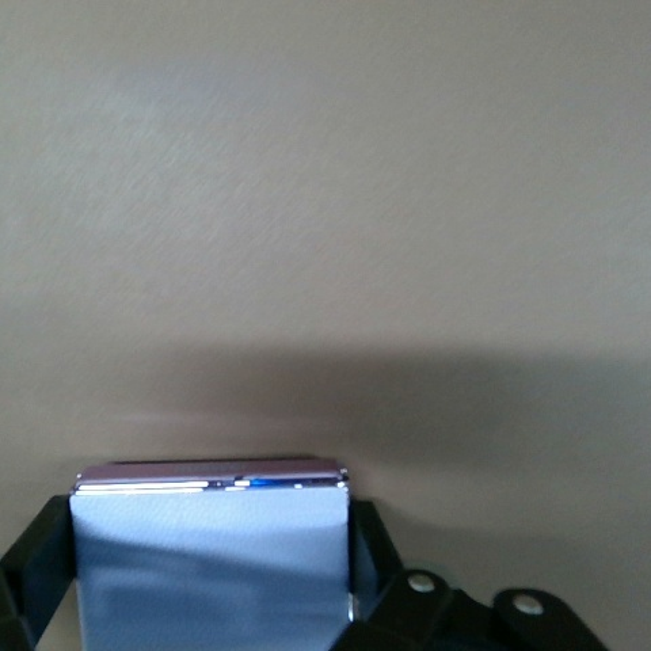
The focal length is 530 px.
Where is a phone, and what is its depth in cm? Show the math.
Location: (202, 555)
Endpoints: (76, 559), (347, 553)
Size in pixels = sqrt((347 - 76)^2 + (559 - 553)^2) = 271 px
Actual size: about 7.2 cm
Distance from the camera = focal length * actual size / size in pixels = 530 * 7.2 / 271 = 14.1 cm
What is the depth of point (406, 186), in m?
0.145
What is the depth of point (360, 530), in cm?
13.2
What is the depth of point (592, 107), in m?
0.140
